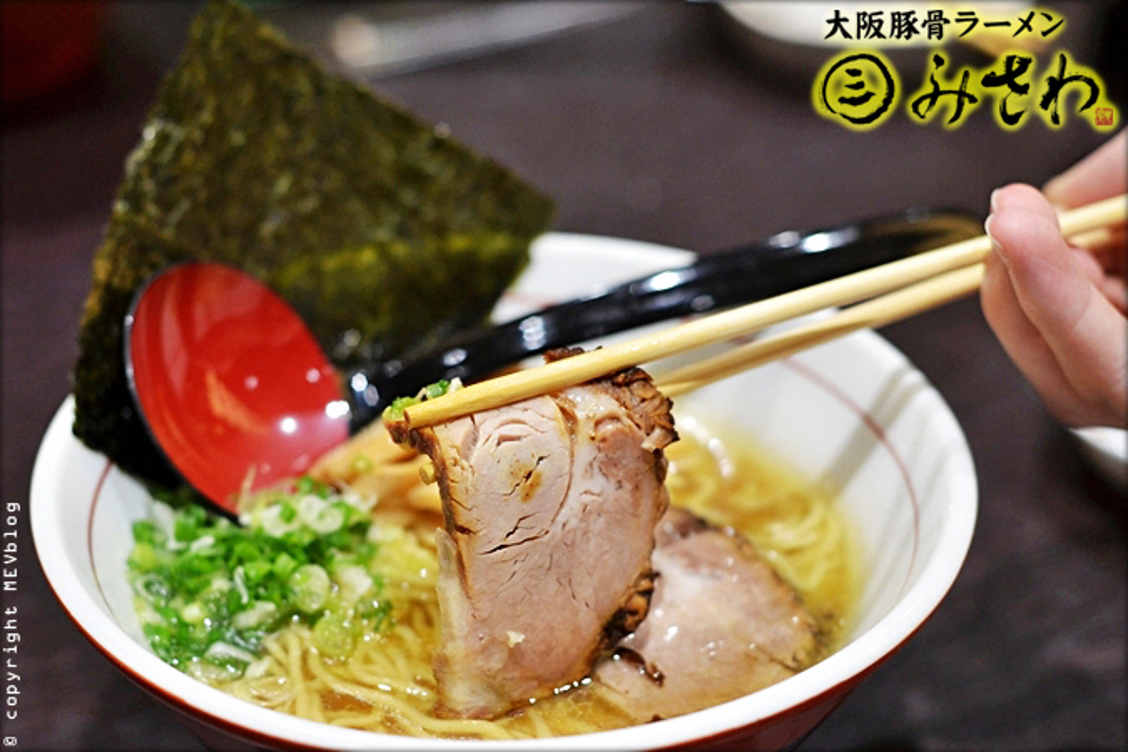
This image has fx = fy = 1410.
(1) How wide must the gripper open to fit around the sliced chashu pork at pixel column 543, row 537 in cm?
Solution: 5.9
(2) dist the black spoon handle at pixel column 662, row 299 to the sliced chashu pork at pixel column 543, row 537 in cm?
Solution: 9.2
